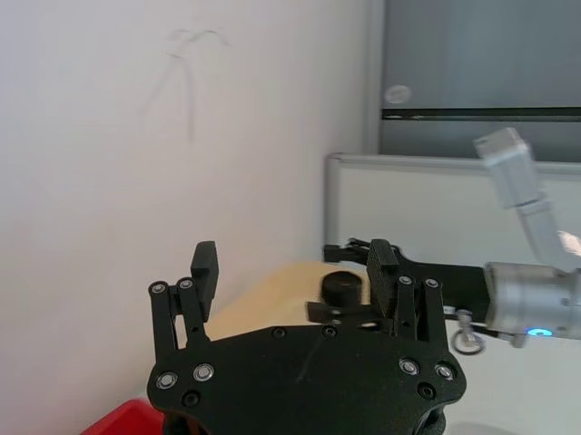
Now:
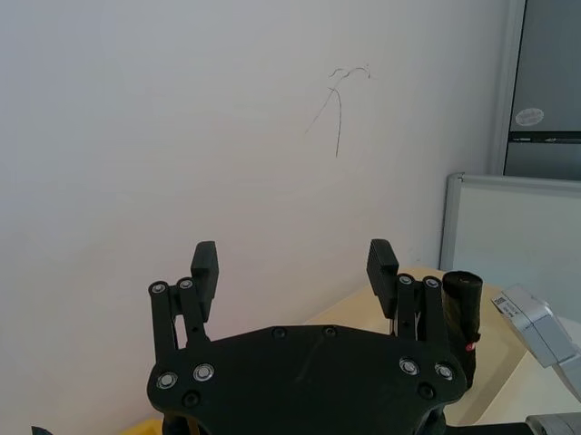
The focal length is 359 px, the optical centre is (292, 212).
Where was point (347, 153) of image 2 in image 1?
[202, 139]
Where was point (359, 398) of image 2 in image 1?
on the gripper
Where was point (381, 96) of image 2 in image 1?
[241, 67]
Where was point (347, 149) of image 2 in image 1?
[201, 133]
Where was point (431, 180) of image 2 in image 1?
[309, 163]
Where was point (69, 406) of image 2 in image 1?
out of view
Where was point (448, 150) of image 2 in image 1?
[325, 130]
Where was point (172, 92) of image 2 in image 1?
out of view
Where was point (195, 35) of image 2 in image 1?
out of view
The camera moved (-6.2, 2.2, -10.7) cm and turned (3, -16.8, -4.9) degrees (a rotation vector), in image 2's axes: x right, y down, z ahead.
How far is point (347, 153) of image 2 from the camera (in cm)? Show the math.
In image 1: (202, 139)
Lens distortion: small
Corrected for the turn = (202, 139) rotated by (-3, 16.8, 4.9) degrees = (315, 157)
Parallax in x = 315 - 347 = -32 px
Pixels from centre = 315 - 292 = 23 px
Depth = (focal length · move right - pixels from centre · move ahead) / parallax = (359 · (-6.2) - 23 · (-10.7)) / (-32) = (-2225.8 - (-246.1)) / (-32) = -1979.7 / (-32) = 61.9 cm
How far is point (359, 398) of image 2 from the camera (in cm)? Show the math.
In image 1: it moves with the camera, so can't triangulate
Depth ≈ 10.7 cm
